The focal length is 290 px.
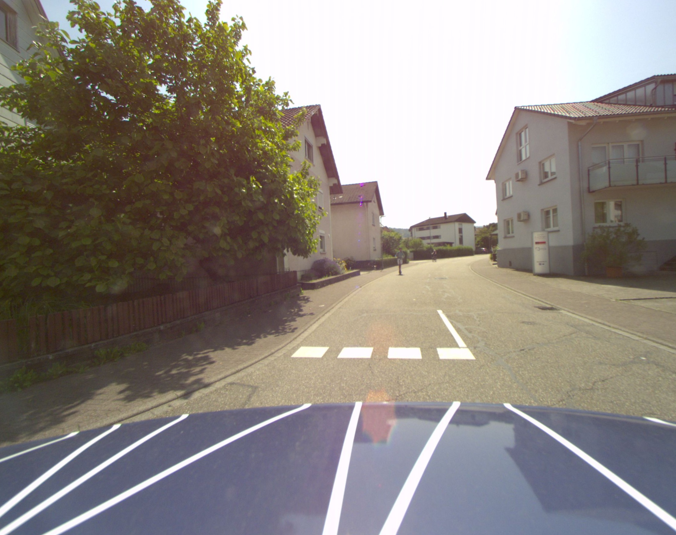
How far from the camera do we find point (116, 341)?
15.8 ft

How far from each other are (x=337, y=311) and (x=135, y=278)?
491 cm

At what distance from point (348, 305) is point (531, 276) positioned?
38.0ft

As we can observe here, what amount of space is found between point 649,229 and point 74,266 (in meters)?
20.8

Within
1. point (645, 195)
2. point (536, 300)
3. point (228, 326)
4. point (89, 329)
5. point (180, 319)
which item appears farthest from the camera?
point (645, 195)

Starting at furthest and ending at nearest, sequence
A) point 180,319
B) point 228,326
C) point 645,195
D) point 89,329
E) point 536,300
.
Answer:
point 645,195 > point 536,300 > point 228,326 > point 180,319 > point 89,329

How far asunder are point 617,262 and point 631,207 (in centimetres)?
278

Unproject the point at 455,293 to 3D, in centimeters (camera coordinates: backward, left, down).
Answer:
(-1121, -470, 105)

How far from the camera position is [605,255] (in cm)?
1241

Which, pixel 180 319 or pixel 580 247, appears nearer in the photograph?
pixel 180 319

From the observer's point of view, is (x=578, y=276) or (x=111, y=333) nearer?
(x=111, y=333)

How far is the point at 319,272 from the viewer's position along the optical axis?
51.8 feet

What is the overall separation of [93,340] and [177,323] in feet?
4.50

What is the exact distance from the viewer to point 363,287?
14338mm

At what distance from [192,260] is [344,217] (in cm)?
2392

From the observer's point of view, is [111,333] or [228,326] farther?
[228,326]

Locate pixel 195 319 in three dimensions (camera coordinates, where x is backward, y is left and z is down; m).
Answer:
(-6.29, 2.92, 1.06)

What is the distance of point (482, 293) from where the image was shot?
11086 mm

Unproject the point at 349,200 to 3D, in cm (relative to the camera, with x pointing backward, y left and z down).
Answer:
(-2764, -121, -640)

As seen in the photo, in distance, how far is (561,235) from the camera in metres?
14.1

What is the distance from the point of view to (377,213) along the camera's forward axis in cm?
3423

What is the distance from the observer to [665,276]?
11.7m

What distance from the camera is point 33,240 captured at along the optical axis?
18.4 ft
